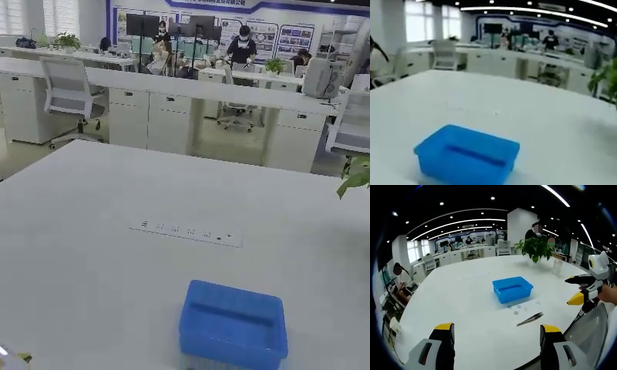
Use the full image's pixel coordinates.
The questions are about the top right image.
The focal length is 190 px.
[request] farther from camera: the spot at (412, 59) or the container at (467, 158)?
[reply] The spot at (412, 59).
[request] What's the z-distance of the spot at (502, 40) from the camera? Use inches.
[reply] 217.5 in.
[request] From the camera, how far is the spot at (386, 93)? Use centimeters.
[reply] 76.1 cm.
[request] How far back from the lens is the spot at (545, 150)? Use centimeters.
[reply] 42.4 cm.
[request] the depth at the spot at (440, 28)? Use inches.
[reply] 238.2 in.
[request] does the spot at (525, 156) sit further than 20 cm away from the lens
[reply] Yes.
